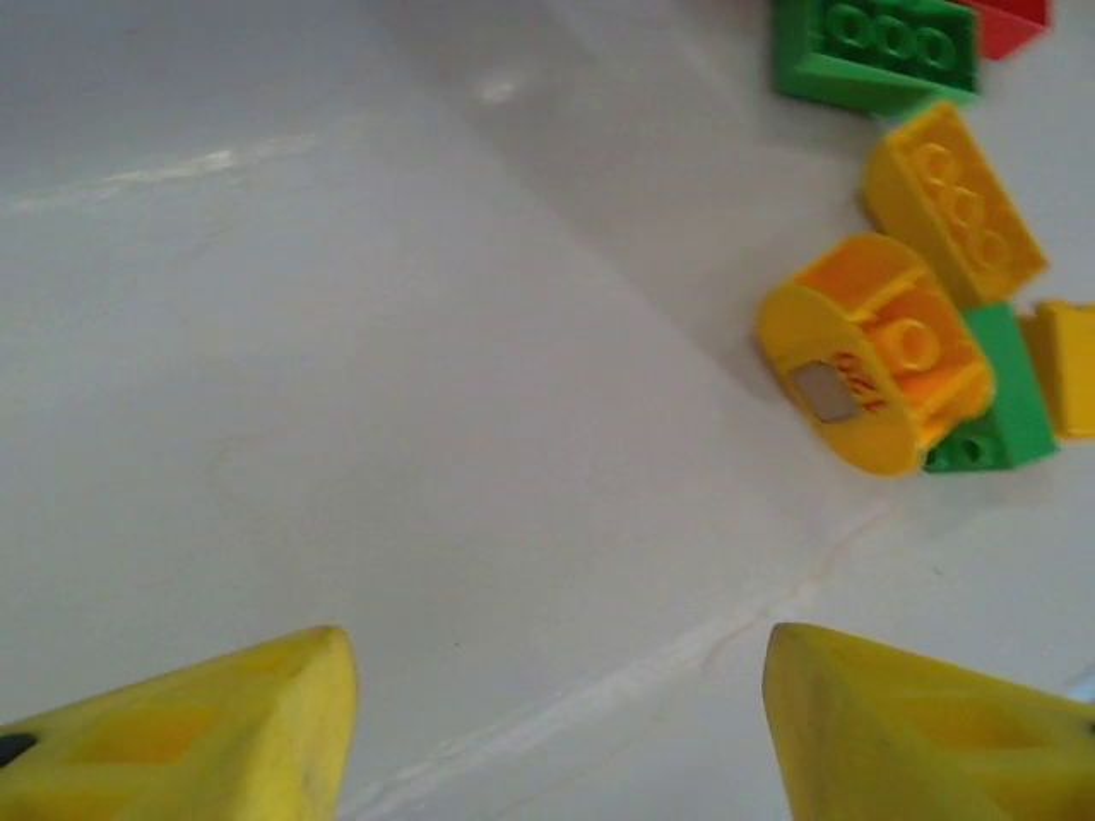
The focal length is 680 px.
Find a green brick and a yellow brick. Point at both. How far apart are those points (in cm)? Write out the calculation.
Green brick: pixel (1010, 409), depth ≈ 19.2 cm
Yellow brick: pixel (1070, 363), depth ≈ 20.0 cm
Gap in the image plane ≈ 2.8 cm
Depth gap = 20.0 - 19.2 = 0.8 cm
Total distance = sqrt(gap in the image plane^2 + depth gap^2) = sqrt(2.8^2 + 0.8^2) = 2.9 cm
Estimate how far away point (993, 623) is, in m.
0.218
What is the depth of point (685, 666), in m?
0.189
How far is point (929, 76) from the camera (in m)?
0.217
